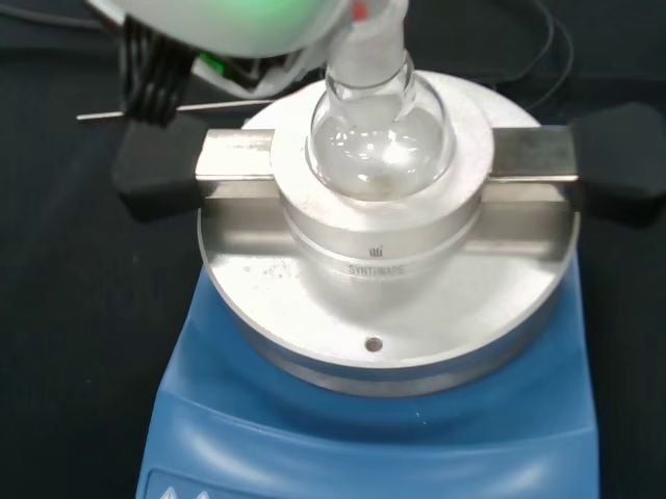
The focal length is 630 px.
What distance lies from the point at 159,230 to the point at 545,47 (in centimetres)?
27.5

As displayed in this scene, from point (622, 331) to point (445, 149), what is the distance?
155 mm

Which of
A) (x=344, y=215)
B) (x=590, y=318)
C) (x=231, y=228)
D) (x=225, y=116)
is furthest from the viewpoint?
(x=225, y=116)

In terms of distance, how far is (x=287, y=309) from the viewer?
23.1 cm

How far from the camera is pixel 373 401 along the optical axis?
237 millimetres

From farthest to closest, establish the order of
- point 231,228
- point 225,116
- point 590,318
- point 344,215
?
point 225,116 → point 590,318 → point 231,228 → point 344,215

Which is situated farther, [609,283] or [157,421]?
[609,283]

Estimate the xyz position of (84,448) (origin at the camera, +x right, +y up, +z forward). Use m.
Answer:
(-0.113, -0.089, 0.288)

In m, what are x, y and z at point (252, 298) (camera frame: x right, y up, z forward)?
(-0.031, -0.018, 0.234)

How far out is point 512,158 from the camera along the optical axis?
227mm

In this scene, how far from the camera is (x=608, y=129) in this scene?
0.748ft

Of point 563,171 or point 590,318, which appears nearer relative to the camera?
point 563,171

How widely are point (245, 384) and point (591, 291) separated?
0.596 ft

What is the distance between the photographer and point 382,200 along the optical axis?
0.699ft

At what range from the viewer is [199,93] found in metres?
0.420

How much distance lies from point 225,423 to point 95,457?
8.7 cm

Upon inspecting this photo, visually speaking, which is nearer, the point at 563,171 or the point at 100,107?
the point at 563,171

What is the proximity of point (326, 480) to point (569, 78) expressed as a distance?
305 millimetres

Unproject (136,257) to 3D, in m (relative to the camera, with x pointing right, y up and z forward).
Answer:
(-0.108, -0.004, 0.347)

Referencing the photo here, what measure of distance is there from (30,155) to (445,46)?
0.276 meters

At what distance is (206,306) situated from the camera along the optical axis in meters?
0.265

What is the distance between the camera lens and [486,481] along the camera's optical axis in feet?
0.718

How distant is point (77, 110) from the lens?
0.416 m
